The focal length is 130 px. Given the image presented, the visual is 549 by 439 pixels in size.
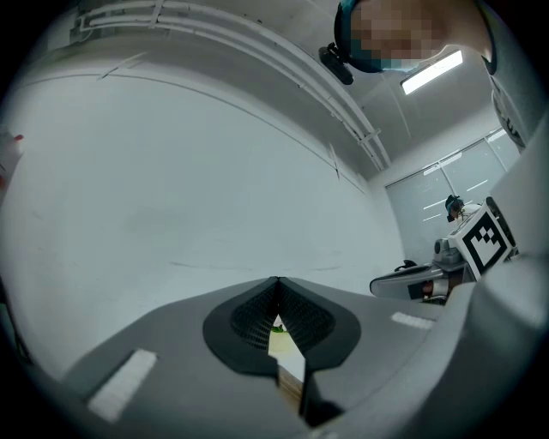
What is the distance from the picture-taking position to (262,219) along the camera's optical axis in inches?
24.10

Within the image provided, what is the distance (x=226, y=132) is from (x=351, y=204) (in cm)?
134.4

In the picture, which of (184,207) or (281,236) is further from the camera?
(281,236)

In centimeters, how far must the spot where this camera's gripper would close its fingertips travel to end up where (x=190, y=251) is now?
43.1

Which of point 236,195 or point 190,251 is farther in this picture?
point 236,195

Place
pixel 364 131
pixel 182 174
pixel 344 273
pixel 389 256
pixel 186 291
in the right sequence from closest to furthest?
pixel 186 291
pixel 182 174
pixel 344 273
pixel 364 131
pixel 389 256

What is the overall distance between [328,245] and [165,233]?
90.1cm

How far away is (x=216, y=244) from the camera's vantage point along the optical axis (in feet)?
1.523

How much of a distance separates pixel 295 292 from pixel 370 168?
9.876 feet

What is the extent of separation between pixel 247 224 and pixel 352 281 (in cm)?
94.6

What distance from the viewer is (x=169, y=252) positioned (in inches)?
14.21

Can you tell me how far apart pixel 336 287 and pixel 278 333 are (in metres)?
0.564

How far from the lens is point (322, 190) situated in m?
1.010

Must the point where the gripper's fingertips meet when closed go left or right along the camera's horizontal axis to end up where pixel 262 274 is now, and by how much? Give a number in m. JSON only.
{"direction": "left", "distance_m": 0.062}

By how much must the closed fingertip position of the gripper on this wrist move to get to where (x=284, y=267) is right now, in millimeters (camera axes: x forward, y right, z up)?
(486, 35, -188)

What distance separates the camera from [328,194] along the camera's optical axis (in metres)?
1.063

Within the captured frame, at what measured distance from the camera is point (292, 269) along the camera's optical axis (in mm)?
618

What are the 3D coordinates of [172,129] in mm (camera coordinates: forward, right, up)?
(463, -508, 441)

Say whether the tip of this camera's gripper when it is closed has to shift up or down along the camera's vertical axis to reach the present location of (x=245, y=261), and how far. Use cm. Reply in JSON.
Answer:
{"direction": "down", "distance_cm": 12.4}

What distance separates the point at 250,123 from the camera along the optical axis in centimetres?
78.6

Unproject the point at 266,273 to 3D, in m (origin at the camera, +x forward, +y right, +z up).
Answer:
(0.537, -0.040, -0.246)

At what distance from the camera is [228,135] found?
649mm

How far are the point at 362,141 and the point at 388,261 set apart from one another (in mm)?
1878

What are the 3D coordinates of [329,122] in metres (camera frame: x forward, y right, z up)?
(1.855, 0.947, 1.673)

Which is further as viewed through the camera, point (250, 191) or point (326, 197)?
point (326, 197)

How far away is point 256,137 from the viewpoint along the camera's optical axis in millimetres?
772

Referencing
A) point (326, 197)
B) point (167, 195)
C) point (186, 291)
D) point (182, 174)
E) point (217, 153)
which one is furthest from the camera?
point (326, 197)
